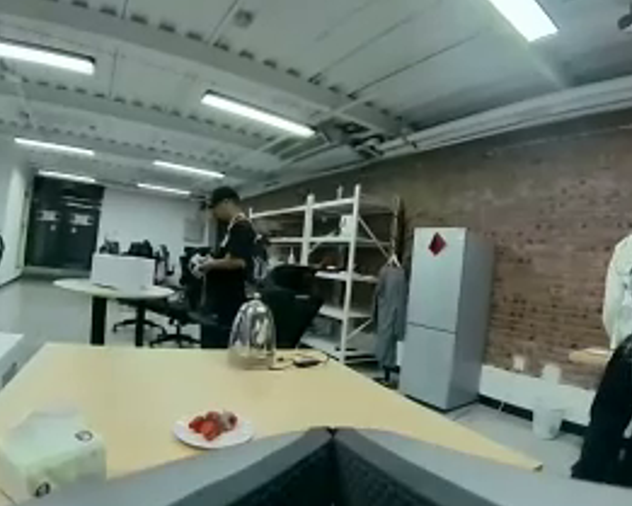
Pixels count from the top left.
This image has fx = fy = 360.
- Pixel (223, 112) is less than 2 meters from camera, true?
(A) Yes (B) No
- B
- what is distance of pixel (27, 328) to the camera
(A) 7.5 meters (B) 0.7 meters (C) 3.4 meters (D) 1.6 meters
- C
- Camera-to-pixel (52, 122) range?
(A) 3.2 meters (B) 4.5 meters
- B
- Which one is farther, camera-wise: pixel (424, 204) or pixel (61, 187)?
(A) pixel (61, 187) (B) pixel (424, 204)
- A
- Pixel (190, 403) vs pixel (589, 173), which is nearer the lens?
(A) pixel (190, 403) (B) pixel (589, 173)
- A
